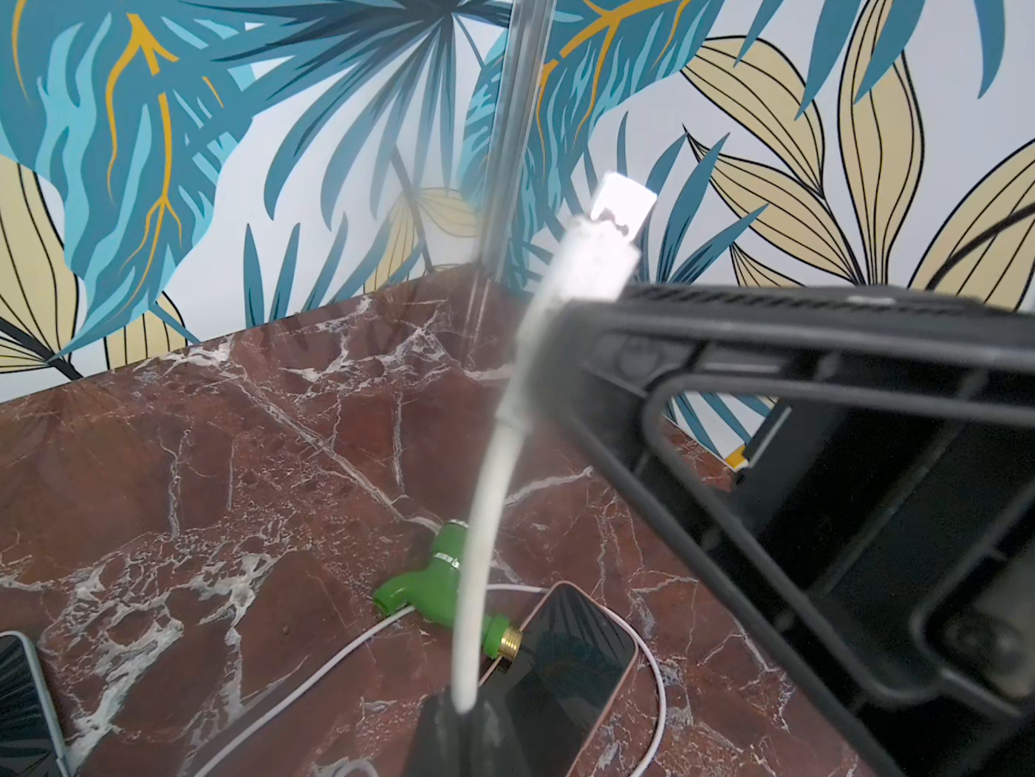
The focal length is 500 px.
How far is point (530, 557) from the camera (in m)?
0.416
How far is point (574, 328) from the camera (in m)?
0.065
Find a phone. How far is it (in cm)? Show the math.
Pixel: (558, 687)
Edges: (498, 663), (600, 721)
Size in the image = sqrt((600 - 498)^2 + (721 - 663)^2) = 117 px
Actual size: about 7.6 cm
Distance from the camera = focal length * actual size / size in the image = 500 * 7.6 / 117 = 32.5 cm
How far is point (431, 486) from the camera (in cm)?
44.7
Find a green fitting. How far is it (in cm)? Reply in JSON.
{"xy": [425, 589], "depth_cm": 35.7}
